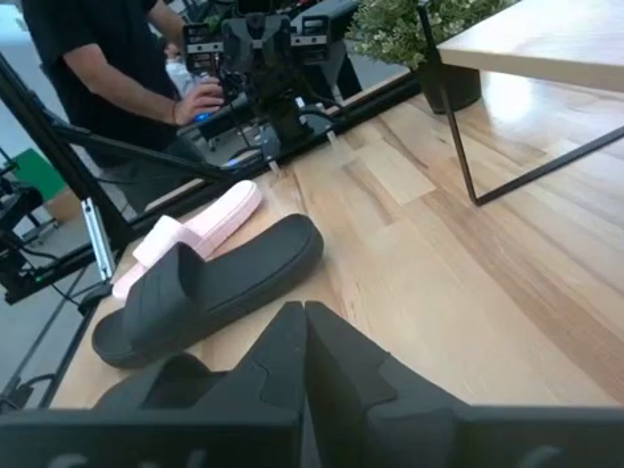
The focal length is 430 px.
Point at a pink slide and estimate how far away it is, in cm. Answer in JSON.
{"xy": [204, 232], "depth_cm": 59.2}
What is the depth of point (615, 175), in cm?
33.5
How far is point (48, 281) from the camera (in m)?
0.85
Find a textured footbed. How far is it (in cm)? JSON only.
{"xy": [192, 296], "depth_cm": 41.4}
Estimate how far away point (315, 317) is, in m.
0.09
